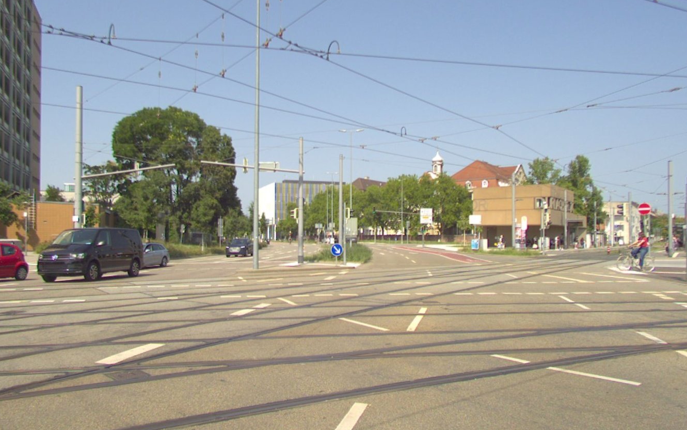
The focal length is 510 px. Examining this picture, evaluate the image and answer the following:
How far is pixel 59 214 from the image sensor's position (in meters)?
52.2

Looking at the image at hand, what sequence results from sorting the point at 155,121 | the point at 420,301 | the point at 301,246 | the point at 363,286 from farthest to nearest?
1. the point at 155,121
2. the point at 301,246
3. the point at 363,286
4. the point at 420,301

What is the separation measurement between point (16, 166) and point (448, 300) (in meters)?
76.3

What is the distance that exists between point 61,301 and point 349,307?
6.70 meters

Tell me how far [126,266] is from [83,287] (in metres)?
4.90

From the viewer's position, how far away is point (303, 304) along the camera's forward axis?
11.2m

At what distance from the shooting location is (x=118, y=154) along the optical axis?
70043 millimetres

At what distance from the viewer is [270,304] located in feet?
36.9

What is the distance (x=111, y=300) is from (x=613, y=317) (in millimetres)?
10388

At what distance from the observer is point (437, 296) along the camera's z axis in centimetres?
1305

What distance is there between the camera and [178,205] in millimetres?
68183

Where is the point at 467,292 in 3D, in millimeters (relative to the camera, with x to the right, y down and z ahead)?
(3253, 1995, 13882)

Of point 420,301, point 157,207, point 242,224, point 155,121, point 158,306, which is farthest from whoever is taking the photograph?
point 155,121

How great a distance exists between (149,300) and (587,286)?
12655mm

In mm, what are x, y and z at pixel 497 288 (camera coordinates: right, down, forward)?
(4370, 2057, 15153)

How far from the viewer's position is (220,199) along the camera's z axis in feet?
244

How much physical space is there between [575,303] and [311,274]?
1089cm

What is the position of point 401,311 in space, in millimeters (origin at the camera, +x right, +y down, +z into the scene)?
(1124, 1855, 10289)

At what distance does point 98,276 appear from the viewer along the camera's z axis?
1771 cm

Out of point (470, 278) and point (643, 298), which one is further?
point (470, 278)

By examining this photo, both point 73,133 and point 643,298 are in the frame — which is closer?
point 643,298

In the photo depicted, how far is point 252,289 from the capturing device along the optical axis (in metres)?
14.7
